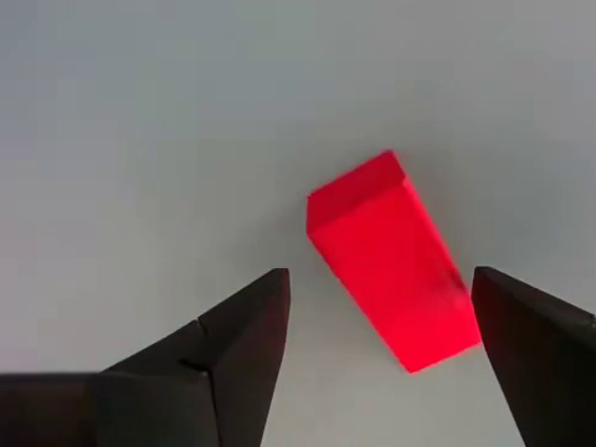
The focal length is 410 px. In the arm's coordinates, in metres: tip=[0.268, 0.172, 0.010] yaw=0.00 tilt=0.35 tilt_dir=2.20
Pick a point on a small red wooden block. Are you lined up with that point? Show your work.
Small red wooden block: pixel (391, 263)
Where the gripper would land: (392, 290)
Error right in the picture ≈ 0.000 m
Error up in the picture ≈ 0.008 m
Picture right, in the arm's axes = (cos(yaw), sin(yaw)) = (cos(0.00), sin(0.00)) = (1.000, 0.000)
Picture up, in the arm's axes = (-sin(yaw), cos(yaw)) = (0.000, 1.000)
Move = error right × picture right + error up × picture up = 0.000 × (1.000, 0.000) + 0.008 × (0.000, 1.000) = (0.000, 0.008) m
Goal = tip + move = (0.268, 0.172) + (0.000, 0.008) = (0.268, 0.180) m
Length of the move = √(0.000² + 0.008²) = 0.008 m
Lined up (within 0.02 m)? 0.008 < 0.02, so yes
